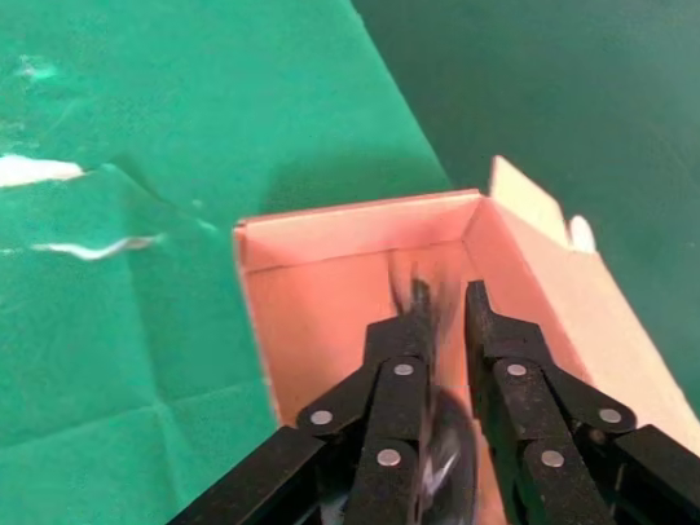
- Guess how far pixel column 340, row 276 is from the lens. Use cm. Round it. Write numbers in words.
- Forty centimetres
- the depth at pixel column 113, row 136 (cm)? Round it. Write numbers in words.
- Forty-five centimetres
- Depth to pixel column 86, row 482, please. Use cm. Round it. Write numbers in words.
- Thirty centimetres
- What is the depth separation between pixel column 168, row 462 and pixel column 256, row 5, the farther of the two (cm)? Round it. Write numbers in words.
- Twenty-seven centimetres
- Estimate the distance that separates pixel column 69, row 371 and pixel column 340, row 276. Use cm. Round it. Write numbers in words.
- Seventeen centimetres
- Check whether the distance from the camera to pixel column 69, row 371 is below 15 centimetres. (Y/N)
- N
- i need the depth for pixel column 260, row 320
Use cm. Round it. Write numbers in words.
- Thirty-seven centimetres
